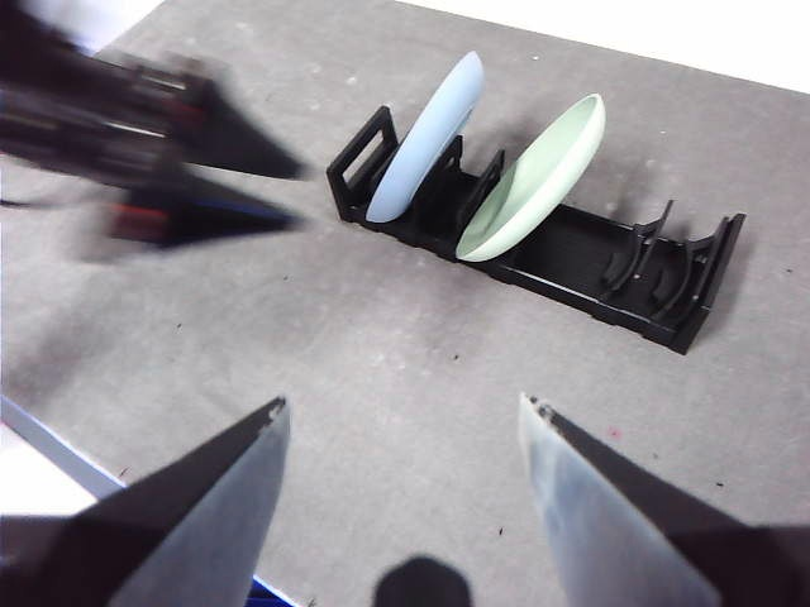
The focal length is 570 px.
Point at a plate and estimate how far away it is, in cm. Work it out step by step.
Pixel: (496, 230)
Endpoints: (465, 260), (604, 109)
Apparent size = √((604 − 465)² + (260 − 109)²) = 205 px
Real size ≈ 17.1 cm
Depth = focal length × real size ÷ apparent size = 570 × 17.1 ÷ 205 = 47.5 cm
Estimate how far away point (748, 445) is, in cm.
48.8
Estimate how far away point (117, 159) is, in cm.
29.5
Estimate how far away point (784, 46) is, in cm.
67.4
